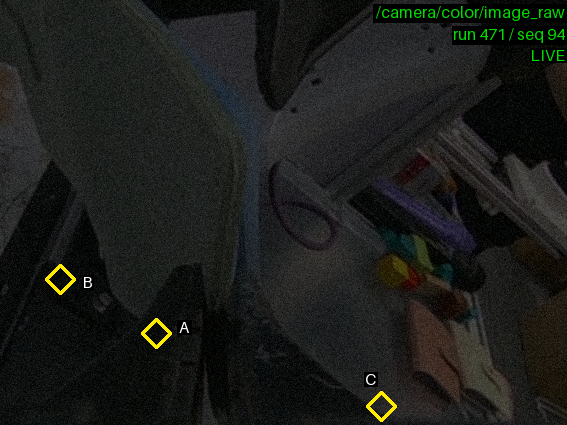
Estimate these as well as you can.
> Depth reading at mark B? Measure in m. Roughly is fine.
Around 0.53 m
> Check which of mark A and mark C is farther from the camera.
Mark C
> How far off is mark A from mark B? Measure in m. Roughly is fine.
Around 0.45 m
